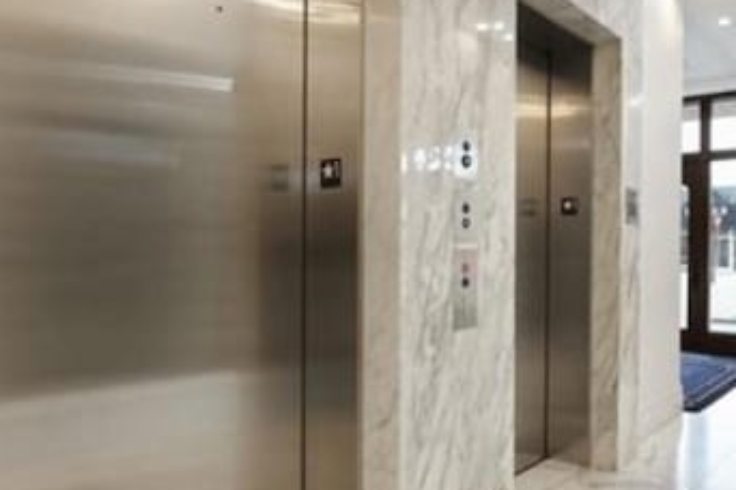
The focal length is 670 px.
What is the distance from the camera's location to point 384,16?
8.14ft

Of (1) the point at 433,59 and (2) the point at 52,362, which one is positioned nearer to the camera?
(2) the point at 52,362

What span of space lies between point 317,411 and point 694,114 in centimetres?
724

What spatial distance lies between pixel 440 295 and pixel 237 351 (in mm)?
767

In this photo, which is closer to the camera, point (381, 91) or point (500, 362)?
point (381, 91)

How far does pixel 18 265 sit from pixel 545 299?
2.93 m

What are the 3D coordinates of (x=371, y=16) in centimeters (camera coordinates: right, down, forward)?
(2, -85, 252)

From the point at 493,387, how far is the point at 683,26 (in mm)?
4292

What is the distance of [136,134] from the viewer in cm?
227

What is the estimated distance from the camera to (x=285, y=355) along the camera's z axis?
265 centimetres

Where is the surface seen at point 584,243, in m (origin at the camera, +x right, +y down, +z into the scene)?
(1.35, -0.01, 4.02)

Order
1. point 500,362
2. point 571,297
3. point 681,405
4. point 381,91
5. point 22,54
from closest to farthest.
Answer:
point 22,54, point 381,91, point 500,362, point 571,297, point 681,405

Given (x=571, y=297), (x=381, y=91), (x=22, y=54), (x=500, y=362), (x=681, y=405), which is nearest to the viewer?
(x=22, y=54)

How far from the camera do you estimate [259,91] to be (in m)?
2.58

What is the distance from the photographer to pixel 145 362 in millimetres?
2294

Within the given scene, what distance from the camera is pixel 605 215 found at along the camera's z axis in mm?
3915

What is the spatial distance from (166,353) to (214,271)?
1.02 feet

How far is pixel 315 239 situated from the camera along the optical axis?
270 centimetres

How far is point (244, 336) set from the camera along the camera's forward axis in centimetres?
254

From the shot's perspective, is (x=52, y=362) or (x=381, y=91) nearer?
(x=52, y=362)

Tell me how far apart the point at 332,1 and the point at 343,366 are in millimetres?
1427

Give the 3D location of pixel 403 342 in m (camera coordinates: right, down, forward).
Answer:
(0.14, 0.36, 2.46)

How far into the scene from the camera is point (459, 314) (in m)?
2.73
